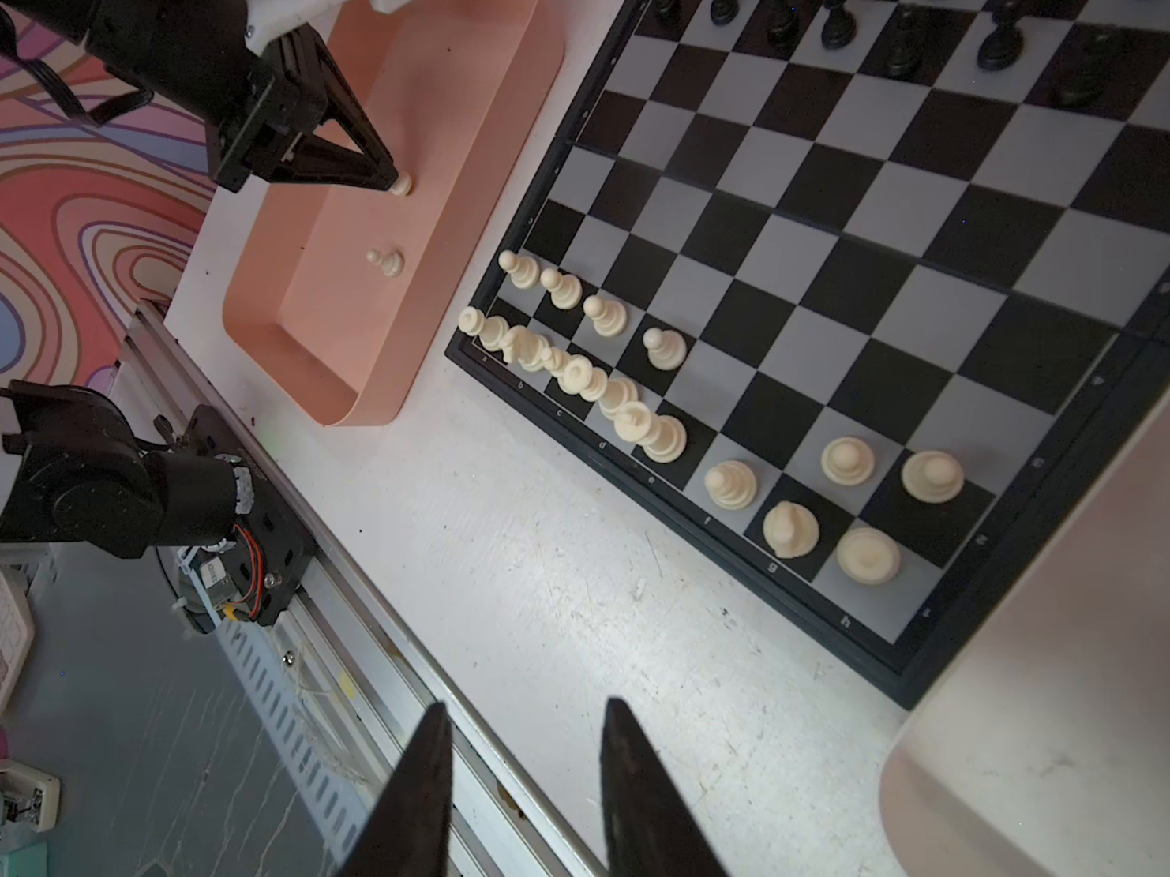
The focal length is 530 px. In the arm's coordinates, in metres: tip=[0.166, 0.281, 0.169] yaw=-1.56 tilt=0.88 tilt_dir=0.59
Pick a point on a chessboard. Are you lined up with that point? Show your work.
Chessboard: at (939, 206)
Where the gripper would land, going straight down: (717, 630)
Error right in the picture ≈ 0.094 m
Error up in the picture ≈ 0.141 m
Picture right, in the arm's axes = (cos(yaw), sin(yaw)) = (cos(-1.56), sin(-1.56)) = (0.011, -1.000)
Picture up, in the arm's axes = (-sin(yaw), cos(yaw)) = (1.000, 0.011)
Move = error right * picture right + error up * picture up = 0.094 * (0.011, -1.000) + 0.141 * (1.000, 0.011) = (0.142, -0.092) m
New position = tip + move = (0.166, 0.281) + (0.142, -0.092) = (0.308, 0.189) m
Distance to move = sqrt(0.142^2 + (-0.092)^2) = 0.169 m
Lined up (within 0.02 m)? 0.169 >= 0.02, so no
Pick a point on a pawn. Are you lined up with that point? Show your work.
Pawn: at (665, 344)
Where the gripper would land, going straight down: (717, 630)
Error right in the picture ≈ -0.005 m
Error up in the picture ≈ 0.111 m
Picture right, in the arm's axes = (cos(yaw), sin(yaw)) = (cos(-1.56), sin(-1.56)) = (0.011, -1.000)
Picture up, in the arm's axes = (-sin(yaw), cos(yaw)) = (1.000, 0.011)
Move = error right * picture right + error up * picture up = -0.005 * (0.011, -1.000) + 0.111 * (1.000, 0.011) = (0.111, 0.006) m
New position = tip + move = (0.166, 0.281) + (0.111, 0.006) = (0.277, 0.287) m
Distance to move = sqrt(0.111^2 + 0.006^2) = 0.111 m
Lined up (within 0.02 m)? 0.111 >= 0.02, so no
